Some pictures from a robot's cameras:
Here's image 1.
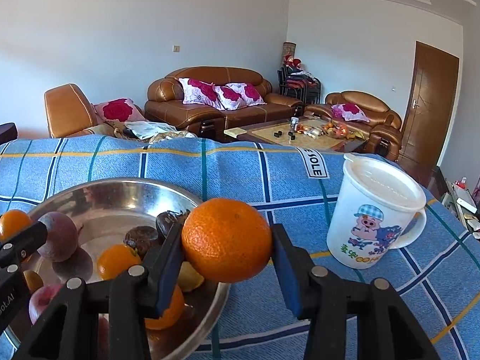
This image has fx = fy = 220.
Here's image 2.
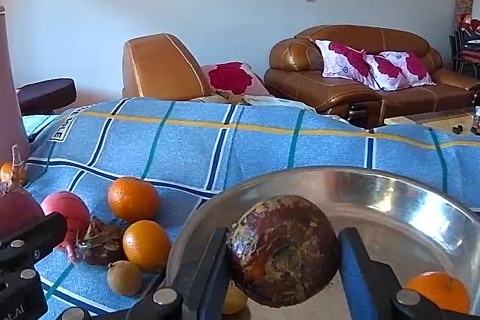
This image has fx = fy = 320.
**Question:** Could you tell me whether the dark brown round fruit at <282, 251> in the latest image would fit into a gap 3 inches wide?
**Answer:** yes

